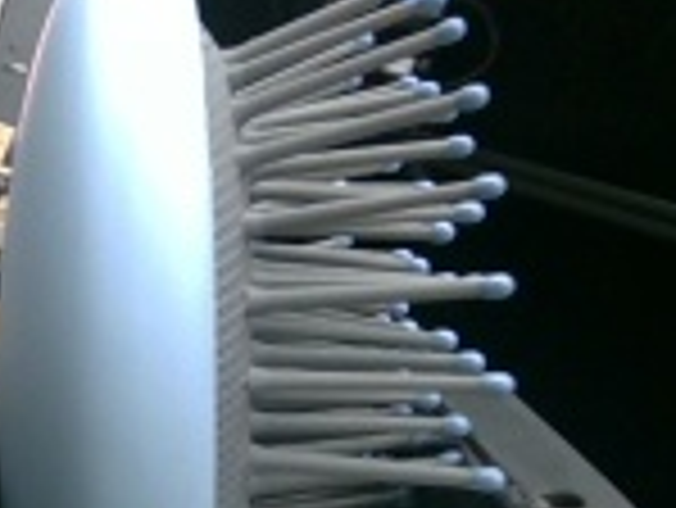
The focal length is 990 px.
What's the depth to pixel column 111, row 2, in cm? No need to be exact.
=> 9 cm.
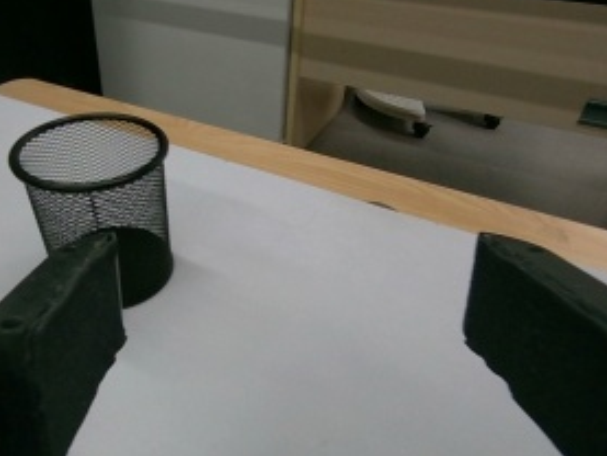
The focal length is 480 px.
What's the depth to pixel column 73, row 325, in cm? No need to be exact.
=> 7 cm.
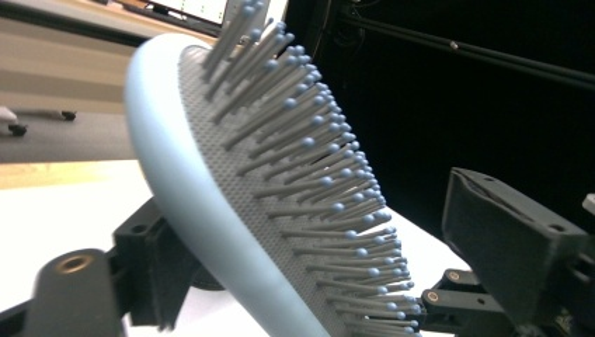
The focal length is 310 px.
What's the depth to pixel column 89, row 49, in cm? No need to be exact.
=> 116 cm.
